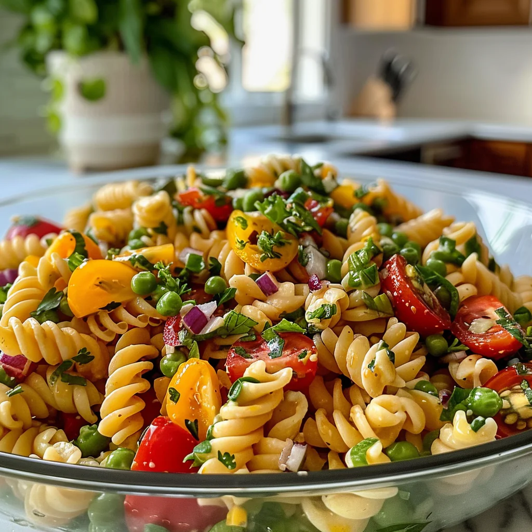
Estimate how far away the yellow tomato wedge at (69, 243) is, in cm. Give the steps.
Edges: (44, 254), (102, 255)
True size ≈ 2.1 cm
Size in the image = √((102 - 44)² + (255 - 254)²) = 58 px
Focal length ≈ 610 px
Depth = focal length · true size / size in the image = 610 · 2.1 / 58 = 22.1 cm
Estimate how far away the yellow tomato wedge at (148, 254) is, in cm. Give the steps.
Edges: (116, 260), (174, 251)
True size ≈ 2.1 cm
Size in the image = √((174 - 116)² + (260 - 251)²) = 59 px
Depth = focal length · true size / size in the image = 610 · 2.1 / 59 = 21.7 cm
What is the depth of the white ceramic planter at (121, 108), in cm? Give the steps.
Edges: (58, 107), (168, 107)
True size ≈ 9.8 cm
Size in the image = 168 - 58 = 110 px
Depth = focal length · true size / size in the image = 610 · 9.8 / 110 = 54.3 cm
